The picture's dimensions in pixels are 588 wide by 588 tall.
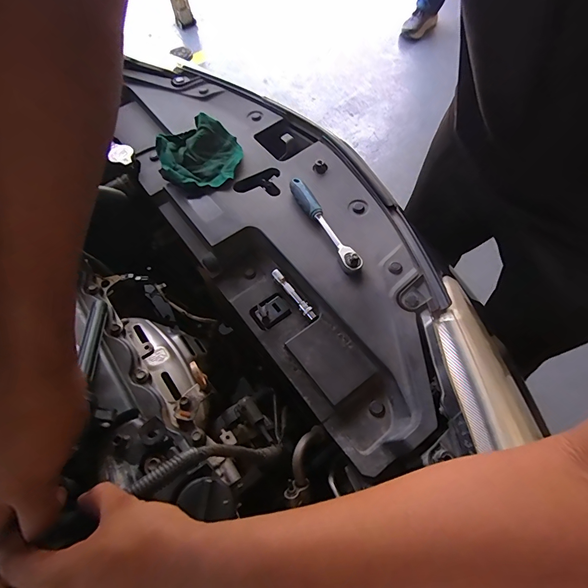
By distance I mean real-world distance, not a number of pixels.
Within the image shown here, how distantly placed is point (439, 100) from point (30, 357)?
1908 mm

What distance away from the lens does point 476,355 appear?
0.420m

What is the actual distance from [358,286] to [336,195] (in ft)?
0.592

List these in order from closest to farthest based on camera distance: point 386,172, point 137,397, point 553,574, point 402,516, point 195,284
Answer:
point 553,574
point 402,516
point 137,397
point 195,284
point 386,172

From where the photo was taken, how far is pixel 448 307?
0.454 m

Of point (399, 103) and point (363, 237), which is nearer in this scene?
point (363, 237)

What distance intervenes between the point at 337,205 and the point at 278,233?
10.8cm

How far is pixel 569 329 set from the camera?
1.793 ft

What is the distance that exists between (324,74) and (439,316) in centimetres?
184.5

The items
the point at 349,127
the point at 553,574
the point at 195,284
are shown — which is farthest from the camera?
the point at 349,127

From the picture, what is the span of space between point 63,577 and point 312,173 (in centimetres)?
56.1

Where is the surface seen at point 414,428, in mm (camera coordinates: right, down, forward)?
(126, 140, 377)

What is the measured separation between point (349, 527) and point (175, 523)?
0.420ft

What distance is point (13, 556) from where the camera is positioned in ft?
0.813

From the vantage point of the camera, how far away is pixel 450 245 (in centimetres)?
69.5

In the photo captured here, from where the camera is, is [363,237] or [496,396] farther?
[363,237]

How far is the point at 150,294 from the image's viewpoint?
0.663 metres

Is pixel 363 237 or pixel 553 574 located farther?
pixel 363 237

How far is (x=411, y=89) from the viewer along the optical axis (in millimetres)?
1776

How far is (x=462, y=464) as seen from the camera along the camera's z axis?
0.199 metres

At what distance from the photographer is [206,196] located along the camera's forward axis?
565 millimetres

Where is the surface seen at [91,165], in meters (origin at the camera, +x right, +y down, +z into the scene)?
(-0.128, -0.082, 0.230)

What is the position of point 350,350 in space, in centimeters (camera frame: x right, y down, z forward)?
(7.2, 7.1, 45.5)
